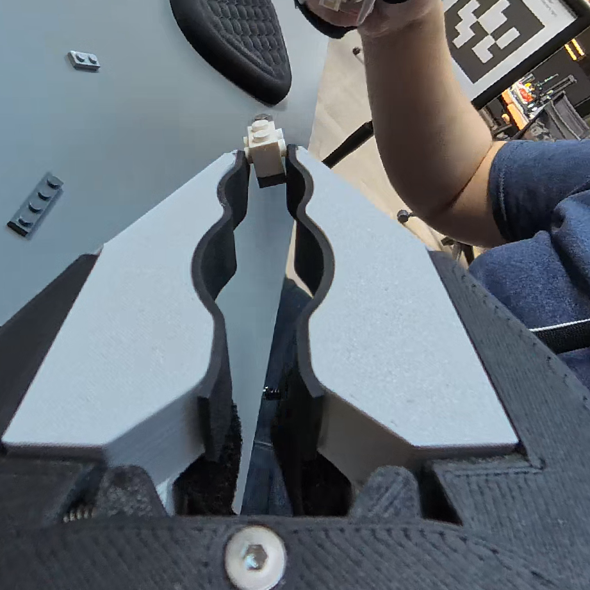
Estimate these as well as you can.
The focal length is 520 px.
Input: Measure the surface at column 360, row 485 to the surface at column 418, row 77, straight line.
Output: 376 mm
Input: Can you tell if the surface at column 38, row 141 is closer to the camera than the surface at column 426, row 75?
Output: yep
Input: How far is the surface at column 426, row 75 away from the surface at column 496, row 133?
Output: 4682 mm
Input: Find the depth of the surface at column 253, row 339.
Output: 269 mm
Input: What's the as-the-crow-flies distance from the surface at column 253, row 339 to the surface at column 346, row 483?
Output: 77 mm
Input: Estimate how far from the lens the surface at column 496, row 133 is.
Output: 4538 mm
